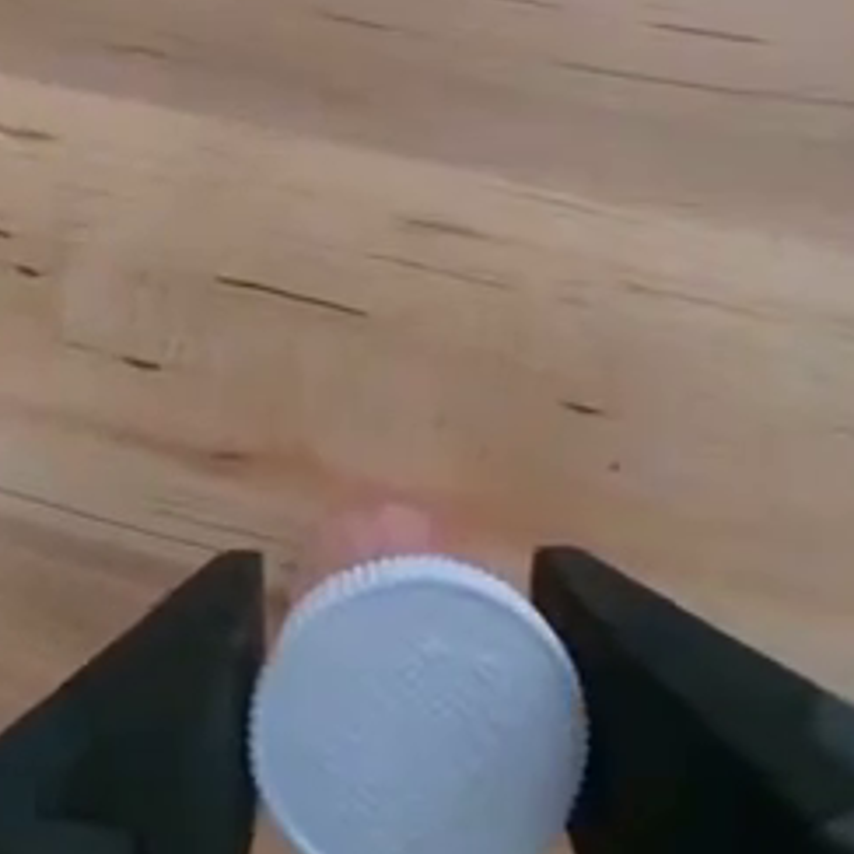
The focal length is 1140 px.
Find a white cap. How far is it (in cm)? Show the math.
Position in the image: (414, 719)
Edge pixels: (285, 625), (554, 837)
Span in the image = √((554 - 285)² + (837 - 625)²) = 342 px
Actual span ≈ 2.7 cm
Depth = focal length · actual span / span in the image = 1140 · 2.7 / 342 = 9.0 cm
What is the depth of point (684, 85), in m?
0.146
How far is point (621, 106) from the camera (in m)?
0.146
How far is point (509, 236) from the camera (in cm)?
14.8
